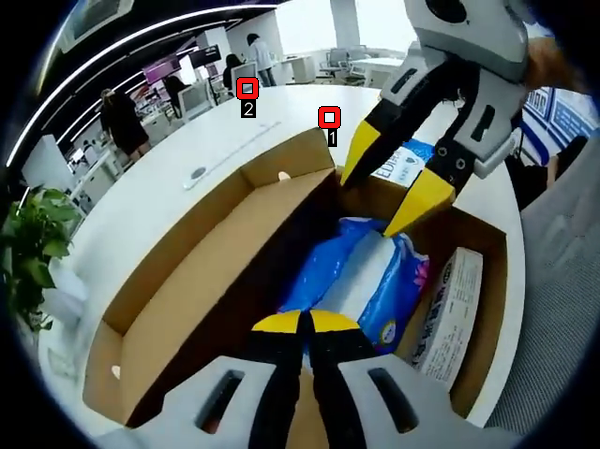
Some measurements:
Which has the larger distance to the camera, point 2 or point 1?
Point 2.

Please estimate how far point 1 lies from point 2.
2714 mm.

